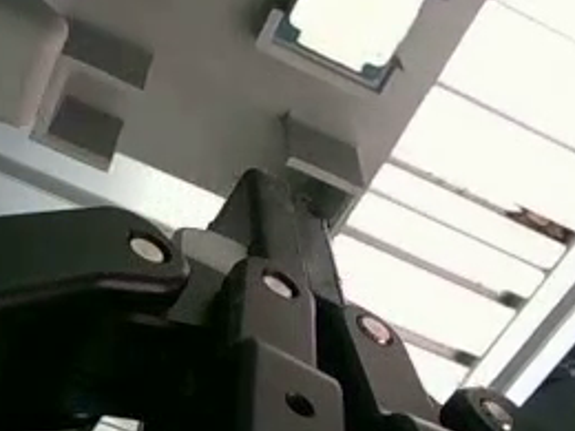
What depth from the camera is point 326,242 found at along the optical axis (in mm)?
154

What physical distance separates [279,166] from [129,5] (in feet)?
0.303

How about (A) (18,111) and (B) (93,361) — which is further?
(A) (18,111)

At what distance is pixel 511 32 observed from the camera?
362 millimetres

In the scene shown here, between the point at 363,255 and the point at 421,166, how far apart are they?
0.165ft

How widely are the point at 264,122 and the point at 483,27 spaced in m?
0.095

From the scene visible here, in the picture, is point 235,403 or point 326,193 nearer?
point 235,403

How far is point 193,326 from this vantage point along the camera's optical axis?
0.364 ft

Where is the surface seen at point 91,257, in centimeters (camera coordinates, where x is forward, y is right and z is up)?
(10.3, -2.3, -0.5)

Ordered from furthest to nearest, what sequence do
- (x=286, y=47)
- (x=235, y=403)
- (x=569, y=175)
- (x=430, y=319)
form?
1. (x=430, y=319)
2. (x=569, y=175)
3. (x=286, y=47)
4. (x=235, y=403)

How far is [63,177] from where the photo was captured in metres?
0.386

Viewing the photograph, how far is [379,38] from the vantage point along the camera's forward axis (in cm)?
34.0

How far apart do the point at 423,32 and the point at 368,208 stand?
0.278ft

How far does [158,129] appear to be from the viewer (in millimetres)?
369

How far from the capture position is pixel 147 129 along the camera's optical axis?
1.211 feet

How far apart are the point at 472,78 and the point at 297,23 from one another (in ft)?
0.268

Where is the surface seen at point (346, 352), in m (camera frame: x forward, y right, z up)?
(0.121, 0.008, -0.019)

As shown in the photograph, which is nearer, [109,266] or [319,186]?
[109,266]

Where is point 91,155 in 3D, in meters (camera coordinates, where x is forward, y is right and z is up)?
(0.334, -0.076, 0.023)

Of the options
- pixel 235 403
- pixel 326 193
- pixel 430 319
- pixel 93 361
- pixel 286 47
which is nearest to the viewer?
pixel 235 403

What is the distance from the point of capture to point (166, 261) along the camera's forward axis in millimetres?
114

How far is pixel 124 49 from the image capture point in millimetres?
344

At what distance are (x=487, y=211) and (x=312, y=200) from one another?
8.2cm
